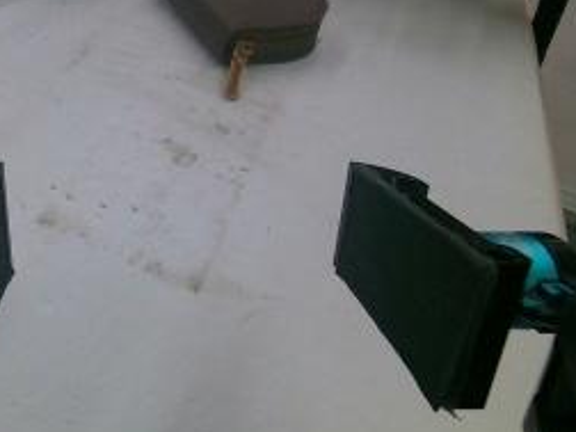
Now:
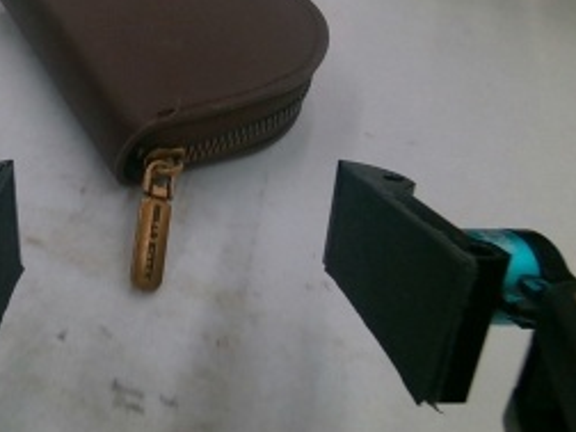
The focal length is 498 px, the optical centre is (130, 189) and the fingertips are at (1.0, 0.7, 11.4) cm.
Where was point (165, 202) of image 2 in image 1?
[242, 67]
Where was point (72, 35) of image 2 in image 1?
out of view
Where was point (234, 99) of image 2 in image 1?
[278, 23]
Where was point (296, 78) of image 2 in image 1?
[310, 20]
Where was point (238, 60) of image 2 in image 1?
[282, 10]
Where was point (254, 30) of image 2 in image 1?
[290, 0]
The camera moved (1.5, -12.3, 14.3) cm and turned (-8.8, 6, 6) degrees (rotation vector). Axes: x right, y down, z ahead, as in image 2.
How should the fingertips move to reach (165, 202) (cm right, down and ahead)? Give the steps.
Match in image 1: (242, 67)
Lens distortion: small
With the camera's turn undone = (242, 67) rotated by (8.8, -6, -6) degrees = (175, -24)
Disparity in y = -24 - 202 = -226 px
Pixels from centre = -24 - 189 = -213 px
Depth = (focal length · move down - pixels from centre · move ahead) / disparity = (498 · (-12.3) - (-213) · 14.3) / (-226) = (-6125.4 - (-3045.9)) / (-226) = -3079.5 / (-226) = 13.6 cm
Right of the camera = (x - centre x) · depth / focal length = (165 - 130) · 13.6 / 498 = 1.0 cm
Down from the camera = (y - centre y) · depth / focal length = (202 - 189) · 13.6 / 498 = 0.4 cm
From the fingertips = (right, down, depth) - fingertips = (1.0, 0.4, 13.6) - (1.0, 0.7, 11.4) = (0.0, -0.3, 2.2) cm
Would closing now pinch that exact spot? no
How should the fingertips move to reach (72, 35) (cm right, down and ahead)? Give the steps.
Match in image 1: out of view, so can't triangulate
Depth ≈ 14.3 cm
Right of the camera = (x - centre x) · depth / focal length = (72 - 130) · 14.3 / 498 = -1.7 cm
Down from the camera = (y - centre y) · depth / focal length = (35 - 189) · 14.3 / 498 = -4.4 cm
From the fingertips = (right, down, depth) - fingertips = (-1.7, -4.4, 14.3) - (1.0, 0.7, 11.4) = (-2.7, -5.1, 2.9) cm
Would closing now pinch that exact spot? no
